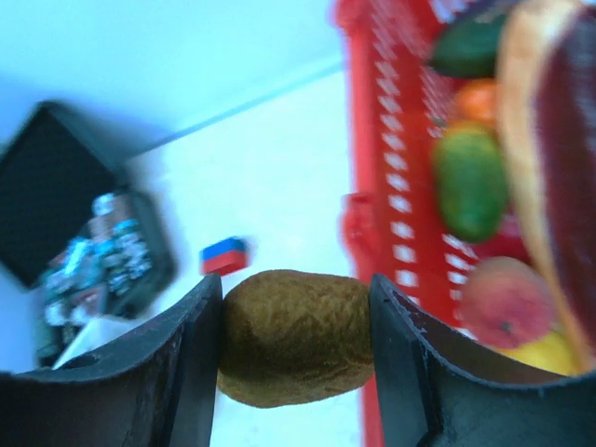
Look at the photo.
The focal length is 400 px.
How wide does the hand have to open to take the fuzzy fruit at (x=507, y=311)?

5.9 centimetres, roughly.

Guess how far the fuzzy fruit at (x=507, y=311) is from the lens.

27.0 centimetres from the camera.

